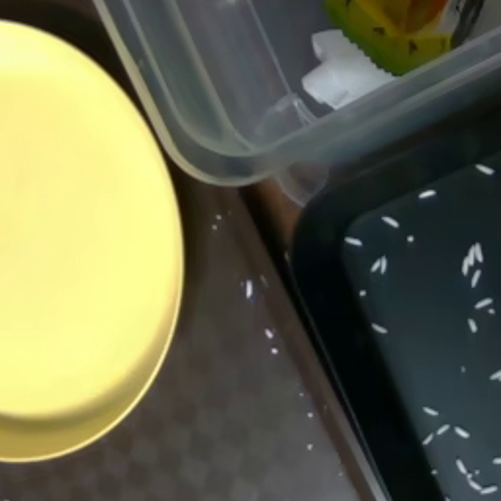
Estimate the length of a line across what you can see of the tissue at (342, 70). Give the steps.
Physical span ≈ 2.0 cm
Opposite edges: (318, 100), (360, 49)
Span in pixels = √((360 - 318)² + (100 - 49)²) = 66 px
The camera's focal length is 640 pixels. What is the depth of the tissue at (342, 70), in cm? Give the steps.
Distance = focal length × physical span / span in pixels = 640 × 2.0 / 66 = 19.4 cm
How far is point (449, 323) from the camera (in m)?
0.241
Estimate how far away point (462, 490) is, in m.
0.251
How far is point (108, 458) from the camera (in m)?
0.292
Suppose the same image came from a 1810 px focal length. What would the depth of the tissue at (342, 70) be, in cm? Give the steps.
Distance = focal length × physical span / span in pixels = 1810 × 2.0 / 66 = 54.8 cm
